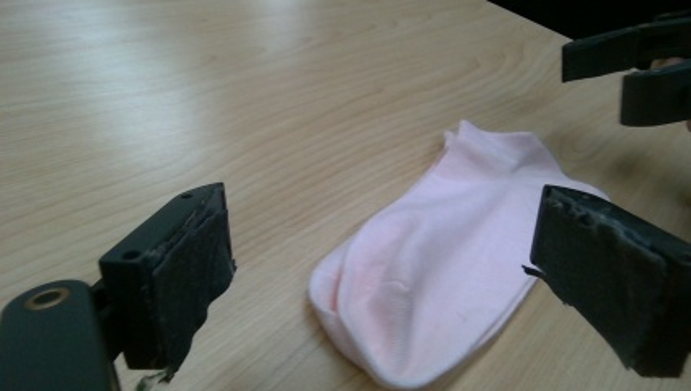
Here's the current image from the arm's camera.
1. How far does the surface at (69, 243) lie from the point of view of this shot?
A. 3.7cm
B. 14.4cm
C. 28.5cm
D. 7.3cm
B. 14.4cm
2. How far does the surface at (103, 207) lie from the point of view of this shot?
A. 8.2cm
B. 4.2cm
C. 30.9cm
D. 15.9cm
D. 15.9cm
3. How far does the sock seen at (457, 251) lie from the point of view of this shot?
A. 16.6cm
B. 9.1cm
A. 16.6cm
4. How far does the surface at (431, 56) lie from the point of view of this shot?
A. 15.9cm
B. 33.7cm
B. 33.7cm
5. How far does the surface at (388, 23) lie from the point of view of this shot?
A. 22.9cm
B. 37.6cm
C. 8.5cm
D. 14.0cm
B. 37.6cm
